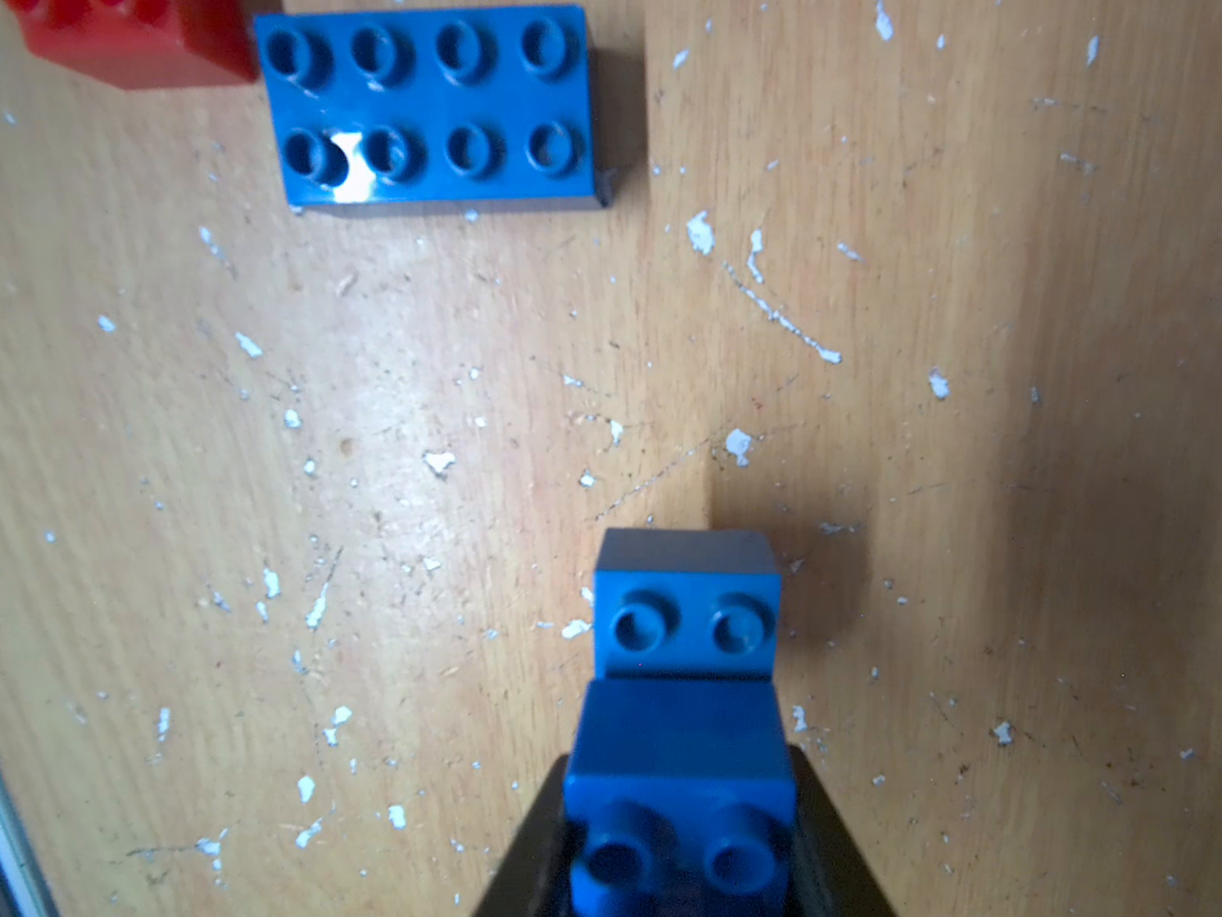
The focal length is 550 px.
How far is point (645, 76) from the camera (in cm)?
12.2
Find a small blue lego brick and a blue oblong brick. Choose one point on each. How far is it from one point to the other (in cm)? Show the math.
Small blue lego brick: at (681, 748), depth ≈ 7.8 cm
Blue oblong brick: at (689, 629), depth ≈ 9.2 cm
Gap across the image ≈ 1.2 cm
Depth gap = 9.2 - 7.8 = 1.4 cm
Distance = sqrt(gap across the image^2 + depth gap^2) = sqrt(1.2^2 + 1.4^2) = 1.8 cm
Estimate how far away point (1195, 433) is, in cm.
14.1
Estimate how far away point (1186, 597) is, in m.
0.15
